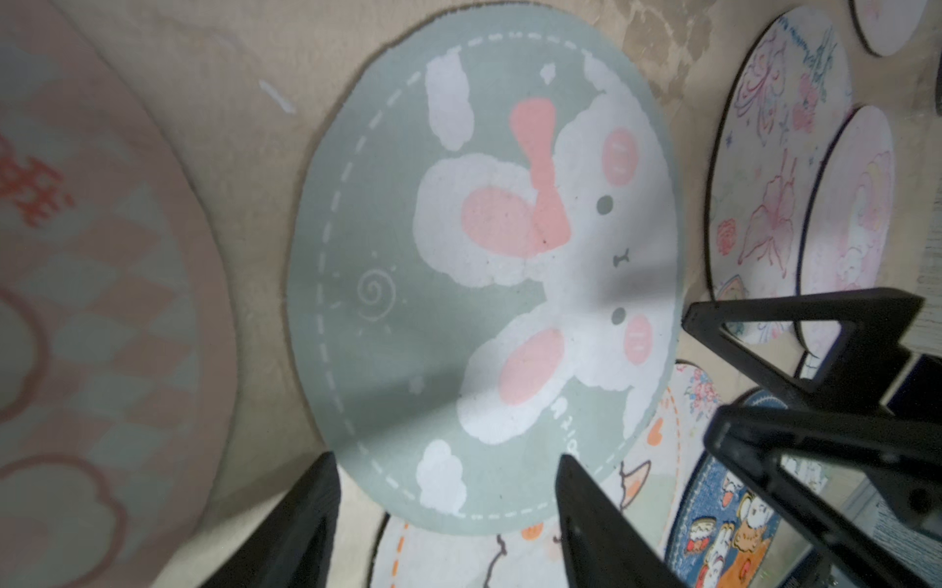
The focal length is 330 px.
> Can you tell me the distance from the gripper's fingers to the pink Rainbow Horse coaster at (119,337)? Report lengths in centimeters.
8.9 cm
